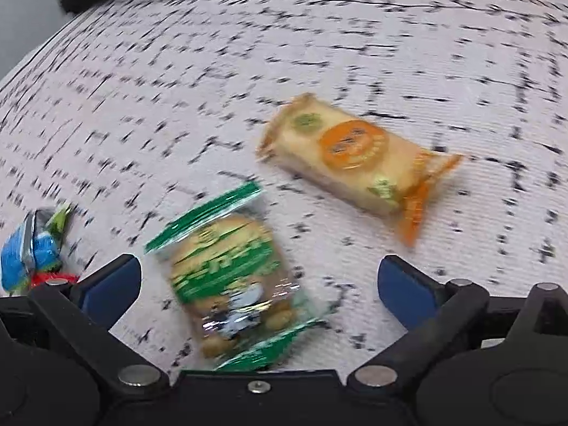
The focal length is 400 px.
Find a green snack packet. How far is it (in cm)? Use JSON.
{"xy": [230, 280], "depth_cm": 14.6}
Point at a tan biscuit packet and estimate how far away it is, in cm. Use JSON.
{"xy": [362, 163], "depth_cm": 15.9}
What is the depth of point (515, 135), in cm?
16.8
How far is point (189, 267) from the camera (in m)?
0.158
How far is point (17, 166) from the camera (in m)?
0.289
